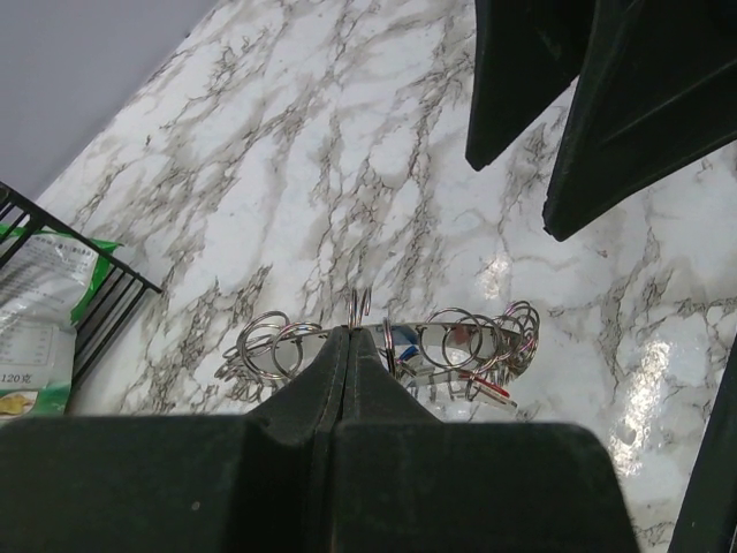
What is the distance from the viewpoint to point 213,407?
39.0 centimetres

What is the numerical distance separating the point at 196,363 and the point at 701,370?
41.4 centimetres

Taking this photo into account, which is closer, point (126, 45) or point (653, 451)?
point (653, 451)

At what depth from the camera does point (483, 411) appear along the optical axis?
1.144 feet

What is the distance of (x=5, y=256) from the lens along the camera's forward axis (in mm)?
344

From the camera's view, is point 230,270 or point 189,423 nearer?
point 189,423

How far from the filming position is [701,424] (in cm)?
31.9

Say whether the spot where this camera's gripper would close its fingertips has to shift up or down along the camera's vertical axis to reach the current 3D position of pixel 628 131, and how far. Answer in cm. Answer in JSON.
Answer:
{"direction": "up", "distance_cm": 6.9}

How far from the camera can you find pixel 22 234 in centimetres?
35.4

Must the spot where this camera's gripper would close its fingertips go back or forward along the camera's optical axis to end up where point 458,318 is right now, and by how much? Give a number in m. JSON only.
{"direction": "forward", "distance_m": 0.234}

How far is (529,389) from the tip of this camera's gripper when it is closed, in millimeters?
247

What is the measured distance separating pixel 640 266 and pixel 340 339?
1.111ft

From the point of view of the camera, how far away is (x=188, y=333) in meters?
0.425

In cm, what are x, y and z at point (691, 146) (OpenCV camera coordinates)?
(10.8, -4.6, 15.1)

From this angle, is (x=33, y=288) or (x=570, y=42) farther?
(x=33, y=288)

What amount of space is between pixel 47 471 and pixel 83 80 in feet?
2.149

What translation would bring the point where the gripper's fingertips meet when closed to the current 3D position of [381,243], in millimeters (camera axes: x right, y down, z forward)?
(16, -55, 279)

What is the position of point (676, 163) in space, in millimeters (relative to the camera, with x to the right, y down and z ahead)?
(105, -41, 153)

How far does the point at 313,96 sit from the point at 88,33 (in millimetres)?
276

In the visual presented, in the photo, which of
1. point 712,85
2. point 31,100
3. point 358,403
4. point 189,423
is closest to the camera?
point 189,423

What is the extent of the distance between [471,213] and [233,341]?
0.823 feet

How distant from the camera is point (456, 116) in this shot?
0.476 m

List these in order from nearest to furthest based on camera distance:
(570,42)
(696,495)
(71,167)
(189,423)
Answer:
(189,423), (570,42), (696,495), (71,167)

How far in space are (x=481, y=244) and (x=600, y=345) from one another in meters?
0.128

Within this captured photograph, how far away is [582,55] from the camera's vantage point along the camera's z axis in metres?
0.228

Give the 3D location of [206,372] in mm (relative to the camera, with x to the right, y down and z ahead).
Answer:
(-148, 82, 405)

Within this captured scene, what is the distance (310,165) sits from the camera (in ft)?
1.587
